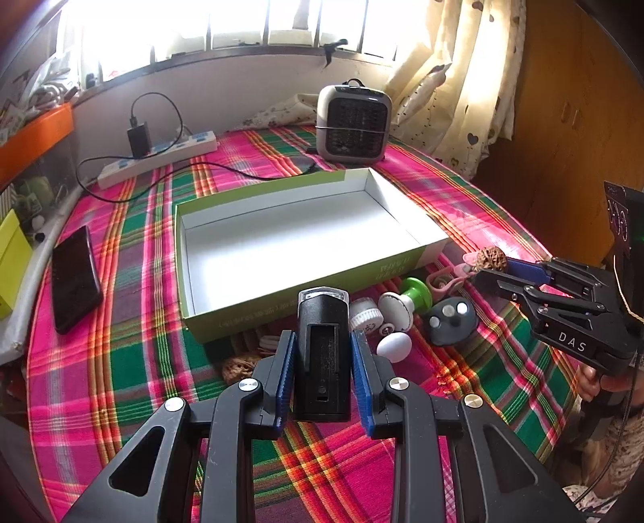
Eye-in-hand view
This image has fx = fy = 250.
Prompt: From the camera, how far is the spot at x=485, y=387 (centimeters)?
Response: Roughly 15.6 centimeters from the viewpoint.

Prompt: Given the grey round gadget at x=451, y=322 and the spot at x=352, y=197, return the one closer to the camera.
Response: The grey round gadget at x=451, y=322 is nearer.

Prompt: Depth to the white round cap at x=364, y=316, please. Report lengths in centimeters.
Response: Its depth is about 16.7 centimeters.

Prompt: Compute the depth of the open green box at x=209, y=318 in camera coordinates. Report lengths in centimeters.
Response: Roughly 14.7 centimeters.

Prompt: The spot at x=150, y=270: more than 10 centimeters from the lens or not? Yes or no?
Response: yes

